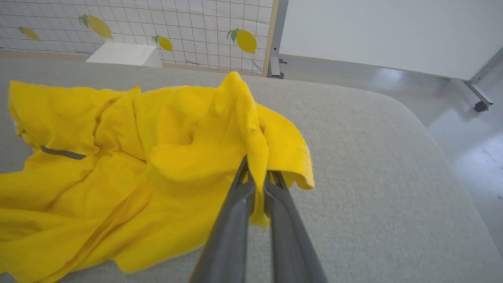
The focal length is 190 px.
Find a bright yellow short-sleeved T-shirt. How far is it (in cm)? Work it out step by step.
Location: (118, 169)
Endpoints: (151, 90), (158, 262)
Apparent size = √((158 − 151)² + (262 − 90)²) = 172 px
True size ≈ 16.5 cm
Depth = focal length × true size / apparent size = 190 × 16.5 / 172 = 18.2 cm
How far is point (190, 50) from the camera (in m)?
0.786
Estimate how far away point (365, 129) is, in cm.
30.3
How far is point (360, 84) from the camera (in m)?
0.983
